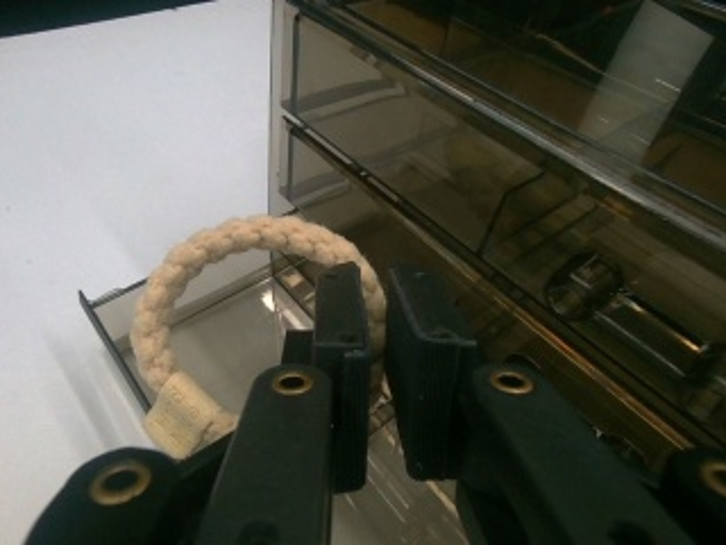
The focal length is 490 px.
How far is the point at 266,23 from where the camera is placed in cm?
38.2

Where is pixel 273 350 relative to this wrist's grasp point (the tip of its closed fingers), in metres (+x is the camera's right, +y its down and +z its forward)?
(-0.031, 0.021, 0.060)

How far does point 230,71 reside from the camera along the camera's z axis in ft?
1.054

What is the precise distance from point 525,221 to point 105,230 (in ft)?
0.577

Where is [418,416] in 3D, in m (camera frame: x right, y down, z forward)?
(0.008, 0.022, 0.076)

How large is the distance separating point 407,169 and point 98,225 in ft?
0.490

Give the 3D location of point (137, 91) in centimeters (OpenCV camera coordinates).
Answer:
(-13.6, -10.9, 28.6)

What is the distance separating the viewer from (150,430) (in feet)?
0.301

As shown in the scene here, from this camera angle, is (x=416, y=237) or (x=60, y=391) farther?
(x=60, y=391)

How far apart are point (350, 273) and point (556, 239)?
4.2 centimetres

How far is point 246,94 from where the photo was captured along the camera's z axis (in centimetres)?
30.4

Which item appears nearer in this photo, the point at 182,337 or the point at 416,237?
the point at 416,237

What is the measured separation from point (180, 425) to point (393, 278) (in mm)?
49

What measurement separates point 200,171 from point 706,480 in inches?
9.21

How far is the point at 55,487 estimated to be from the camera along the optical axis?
132 mm

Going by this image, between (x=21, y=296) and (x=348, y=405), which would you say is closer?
(x=348, y=405)

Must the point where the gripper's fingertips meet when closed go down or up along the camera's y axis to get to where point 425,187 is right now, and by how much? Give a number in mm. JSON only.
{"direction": "up", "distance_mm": 27}

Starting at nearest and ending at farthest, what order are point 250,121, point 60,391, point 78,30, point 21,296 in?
point 60,391 → point 21,296 → point 250,121 → point 78,30

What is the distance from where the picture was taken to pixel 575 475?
0.054 metres

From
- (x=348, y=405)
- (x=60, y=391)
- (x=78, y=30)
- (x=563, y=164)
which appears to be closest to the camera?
(x=348, y=405)

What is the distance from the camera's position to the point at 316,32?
5.00 inches

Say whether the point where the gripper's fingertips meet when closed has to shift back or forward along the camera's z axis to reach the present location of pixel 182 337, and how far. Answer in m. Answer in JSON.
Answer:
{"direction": "forward", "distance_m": 0.058}

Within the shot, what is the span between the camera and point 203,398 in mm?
90

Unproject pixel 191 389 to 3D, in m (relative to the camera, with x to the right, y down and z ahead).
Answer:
(-0.032, 0.022, 0.090)

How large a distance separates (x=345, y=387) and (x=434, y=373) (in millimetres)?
14

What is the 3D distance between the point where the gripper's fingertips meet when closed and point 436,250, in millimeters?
28

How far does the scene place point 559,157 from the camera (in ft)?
0.310
